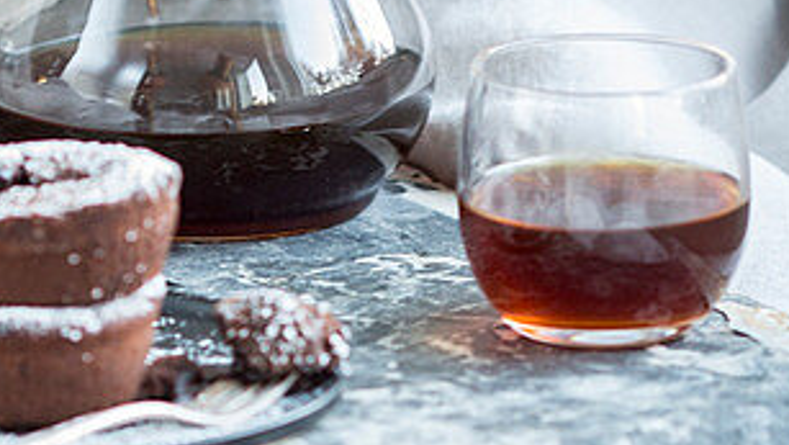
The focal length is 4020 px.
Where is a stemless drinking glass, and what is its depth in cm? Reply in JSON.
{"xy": [605, 183], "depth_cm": 101.6}
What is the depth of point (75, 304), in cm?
97.0
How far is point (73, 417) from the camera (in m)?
0.970
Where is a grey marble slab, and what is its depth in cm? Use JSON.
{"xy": [381, 273], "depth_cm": 110.9}
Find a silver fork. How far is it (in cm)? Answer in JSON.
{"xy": [86, 425], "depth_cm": 95.3}
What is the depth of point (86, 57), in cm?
110.9
